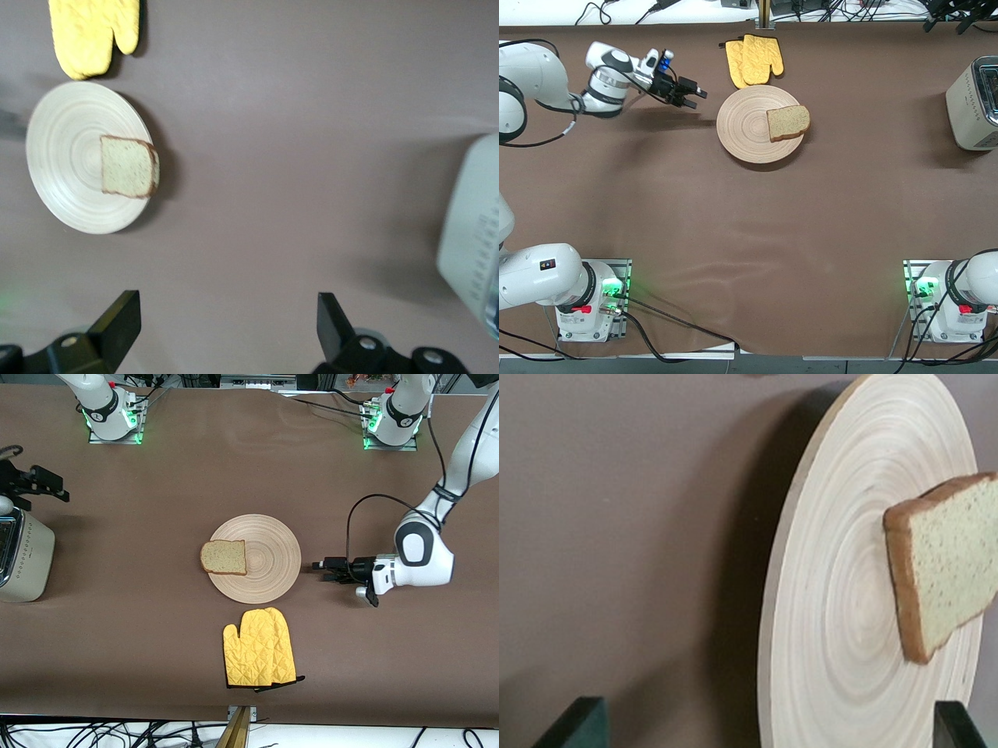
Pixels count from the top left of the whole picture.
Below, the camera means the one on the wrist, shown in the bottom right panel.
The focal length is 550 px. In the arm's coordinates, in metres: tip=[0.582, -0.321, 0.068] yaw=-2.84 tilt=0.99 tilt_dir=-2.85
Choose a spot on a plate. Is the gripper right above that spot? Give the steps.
Plate: at (838, 638)
Going straight down, the gripper lands at: (611, 662)
Offset right in the image ≈ 0.143 m
Offset up in the image ≈ -0.032 m, ignoring height (the point only appears above the landing spot because of the viewpoint)
Image right, in the arm's axes = (cos(yaw), sin(yaw)) = (cos(-2.84), sin(-2.84)) = (-0.955, -0.297)
Image up, in the arm's axes = (-sin(yaw), cos(yaw)) = (0.297, -0.955)
Move = offset right × image right + offset up × image up = 0.143 × (-0.955, -0.297) + (-0.032) × (0.297, -0.955) = (-0.146, -0.012) m
Goal = tip + move = (0.582, -0.321) + (-0.146, -0.012) = (0.436, -0.333) m
Distance to move = √((-0.146)² + (-0.012)²) = 0.146 m
Lined up (within 0.02 m)? 0.146 ≥ 0.02, so no
